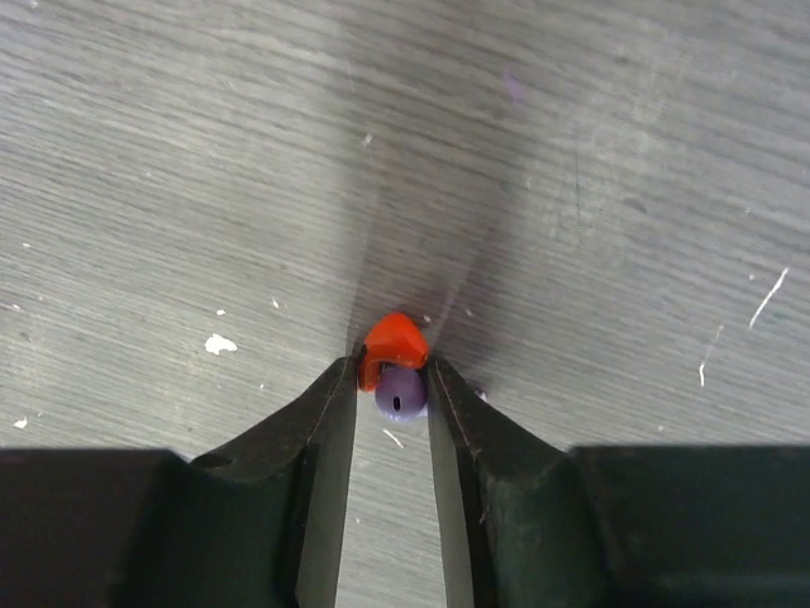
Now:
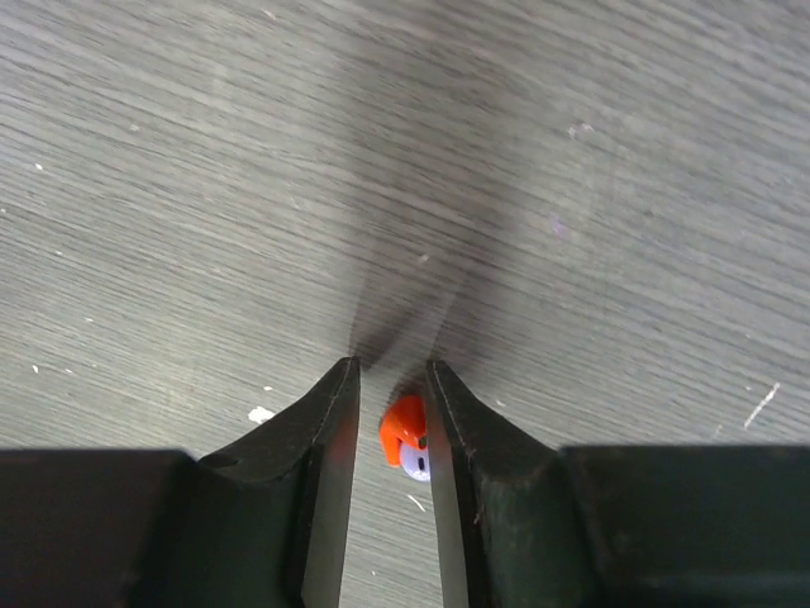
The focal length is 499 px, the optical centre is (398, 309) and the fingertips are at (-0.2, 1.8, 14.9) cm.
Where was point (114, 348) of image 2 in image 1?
[58, 278]
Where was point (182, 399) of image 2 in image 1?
[138, 332]
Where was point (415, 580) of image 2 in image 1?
[402, 527]
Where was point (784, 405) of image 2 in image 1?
[794, 296]
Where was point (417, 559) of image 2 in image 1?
[401, 503]
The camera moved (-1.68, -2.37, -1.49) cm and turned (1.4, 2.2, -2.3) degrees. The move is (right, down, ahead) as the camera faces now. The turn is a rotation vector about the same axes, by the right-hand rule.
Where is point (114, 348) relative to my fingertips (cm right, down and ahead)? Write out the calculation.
Same point in image 1: (58, 278)
Lens distortion: small
Corrected for the turn = (58, 278) rotated by (-1.4, -2.2, 2.3) degrees = (31, 275)
Shift in x = 31 - 114 = -83 px
Pixels from centre = 31 - 398 = -367 px
Depth = (focal length * move right - pixels from centre * move ahead) / shift = (499 * (-1.68) - (-367) * (-1.49)) / (-83) = (-838.32 - 546.83) / (-83) = -1385.15 / (-83) = 16.7 cm
Right of the camera = (x - centre x) * depth / focal length = (114 - 398) * 16.7 / 499 = -9.5 cm
Down from the camera = (y - centre y) * depth / focal length = (348 - 309) * 16.7 / 499 = 1.3 cm
Offset = (right, down, depth) - fingertips = (-9.5, 1.3, 16.7) - (-0.2, 1.8, 14.9) = (-9.3, -0.5, 1.8) cm
Between the fingers? no
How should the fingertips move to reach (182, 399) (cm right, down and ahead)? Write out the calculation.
Same point in image 1: (138, 332)
Lens distortion: small
Corrected for the turn = (138, 332) rotated by (-1.4, -2.2, 2.3) degrees = (112, 334)
Shift in x = 112 - 182 = -70 px
Pixels from centre = 112 - 398 = -286 px
Depth = (focal length * move right - pixels from centre * move ahead) / shift = (499 * (-1.68) - (-286) * (-1.49)) / (-70) = (-838.32 - 426.14) / (-70) = -1264.46 / (-70) = 18.1 cm
Right of the camera = (x - centre x) * depth / focal length = (182 - 398) * 18.1 / 499 = -7.8 cm
Down from the camera = (y - centre y) * depth / focal length = (399 - 309) * 18.1 / 499 = 3.3 cm
Offset = (right, down, depth) - fingertips = (-7.8, 3.3, 18.1) - (-0.2, 1.8, 14.9) = (-7.6, 1.5, 3.2) cm
Between the fingers? no
